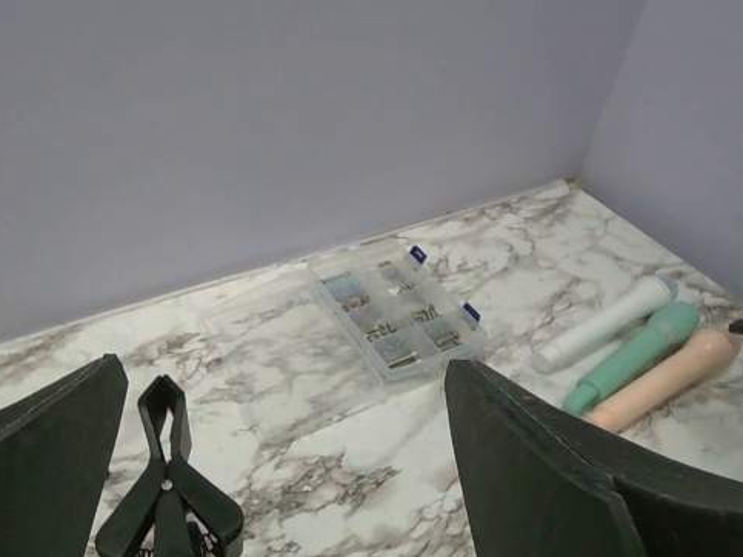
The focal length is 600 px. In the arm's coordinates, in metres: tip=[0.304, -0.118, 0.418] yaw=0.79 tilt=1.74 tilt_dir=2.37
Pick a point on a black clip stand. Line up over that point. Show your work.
Black clip stand: at (169, 502)
Where the gripper would land: below the picture
Offset right in the picture ≈ -0.043 m
Offset up in the picture ≈ 0.018 m
Picture right, in the arm's axes = (cos(yaw), sin(yaw)) = (cos(0.79), sin(0.79)) = (0.704, 0.710)
Picture up, in the arm's axes = (-sin(yaw), cos(yaw)) = (-0.710, 0.704)
Move = offset right * picture right + offset up * picture up = -0.043 * (0.704, 0.710) + 0.018 * (-0.710, 0.704) = (-0.043, -0.018) m
New position = tip + move = (0.304, -0.118) + (-0.043, -0.018) = (0.261, -0.136) m
Distance to move = sqrt((-0.043)^2 + (-0.018)^2) = 0.047 m
Lined up before the move (within 0.02 m)? 0.047 >= 0.02, so no
